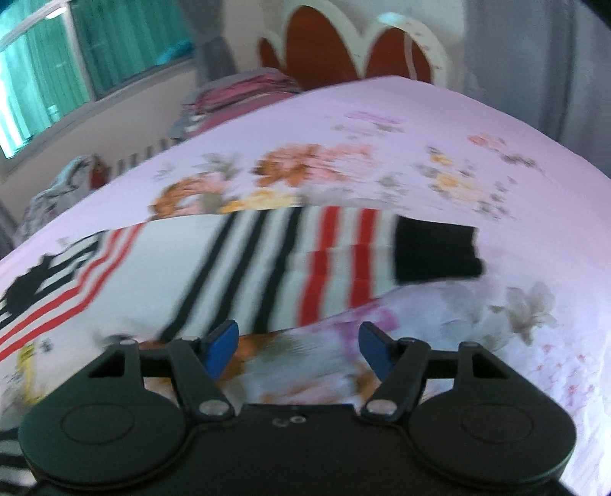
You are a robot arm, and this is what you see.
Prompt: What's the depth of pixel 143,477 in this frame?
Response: approximately 0.032 m

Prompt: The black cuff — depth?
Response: approximately 0.211 m

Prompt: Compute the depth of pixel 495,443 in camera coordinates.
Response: approximately 0.037 m

